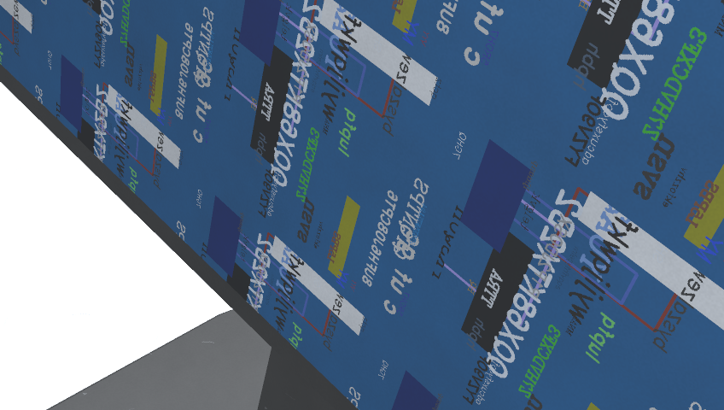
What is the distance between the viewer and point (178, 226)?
42.5 cm

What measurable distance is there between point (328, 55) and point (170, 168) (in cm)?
11.3

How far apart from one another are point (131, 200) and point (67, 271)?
5.66 inches

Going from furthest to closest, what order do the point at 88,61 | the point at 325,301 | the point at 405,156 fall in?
1. the point at 88,61
2. the point at 325,301
3. the point at 405,156

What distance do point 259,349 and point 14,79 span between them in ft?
0.576

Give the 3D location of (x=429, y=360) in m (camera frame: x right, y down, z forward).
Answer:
(0.021, 0.049, 0.345)

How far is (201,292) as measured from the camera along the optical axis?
580mm

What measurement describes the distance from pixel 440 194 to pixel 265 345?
25.7 centimetres

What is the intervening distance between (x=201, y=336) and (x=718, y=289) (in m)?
0.334

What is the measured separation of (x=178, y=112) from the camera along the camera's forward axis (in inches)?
15.55

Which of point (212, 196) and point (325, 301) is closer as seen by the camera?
point (325, 301)

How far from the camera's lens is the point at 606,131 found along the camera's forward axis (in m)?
0.263

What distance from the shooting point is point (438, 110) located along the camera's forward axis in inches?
11.84

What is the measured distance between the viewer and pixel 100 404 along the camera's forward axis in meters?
0.504

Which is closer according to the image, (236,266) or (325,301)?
(325,301)

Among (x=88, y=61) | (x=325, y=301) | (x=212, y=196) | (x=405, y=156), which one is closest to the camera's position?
(x=405, y=156)

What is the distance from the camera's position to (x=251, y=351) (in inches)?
21.44

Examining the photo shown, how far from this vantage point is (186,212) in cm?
41.7

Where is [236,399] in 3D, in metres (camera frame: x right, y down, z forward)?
(-0.060, 0.092, 0.521)

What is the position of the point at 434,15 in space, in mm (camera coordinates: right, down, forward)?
(19, -50, 289)

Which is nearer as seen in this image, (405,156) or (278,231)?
(405,156)

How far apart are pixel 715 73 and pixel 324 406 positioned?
22.9cm

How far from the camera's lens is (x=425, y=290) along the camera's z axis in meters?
0.334
